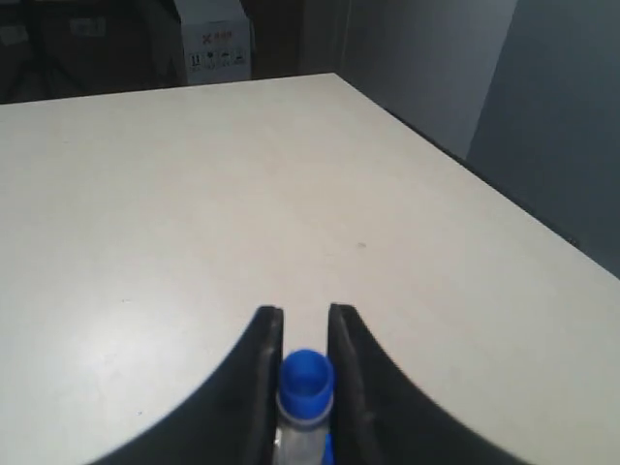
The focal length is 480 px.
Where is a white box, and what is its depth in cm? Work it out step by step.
Position in the image: (215, 40)
Edges: (182, 43), (250, 36)
Apparent size = √((250 - 182)² + (43 - 36)²) = 68 px
Actual size ≈ 20.7 cm
Depth = focal length × actual size / apparent size = 480 × 20.7 / 68 = 146.1 cm
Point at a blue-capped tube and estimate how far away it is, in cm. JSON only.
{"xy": [307, 381], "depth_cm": 9.9}
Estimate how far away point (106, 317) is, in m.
0.35
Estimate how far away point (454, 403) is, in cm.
31.5
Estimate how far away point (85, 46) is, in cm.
153.6
